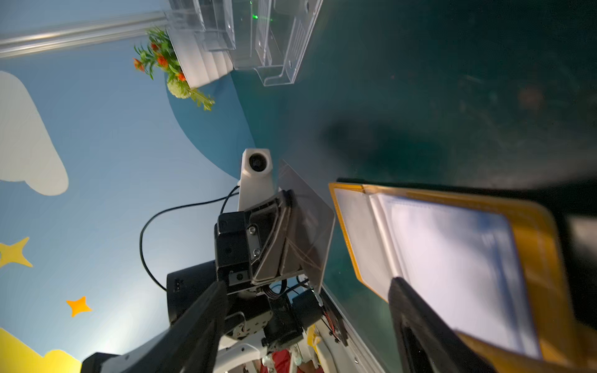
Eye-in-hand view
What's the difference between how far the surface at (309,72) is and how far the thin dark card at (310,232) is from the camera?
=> 4.6 centimeters
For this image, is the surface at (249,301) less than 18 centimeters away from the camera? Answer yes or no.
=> no
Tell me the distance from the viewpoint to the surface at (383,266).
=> 16.4 centimeters
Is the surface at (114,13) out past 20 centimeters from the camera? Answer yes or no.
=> yes
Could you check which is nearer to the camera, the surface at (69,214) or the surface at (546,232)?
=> the surface at (546,232)
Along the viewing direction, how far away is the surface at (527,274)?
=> 7.4 centimeters
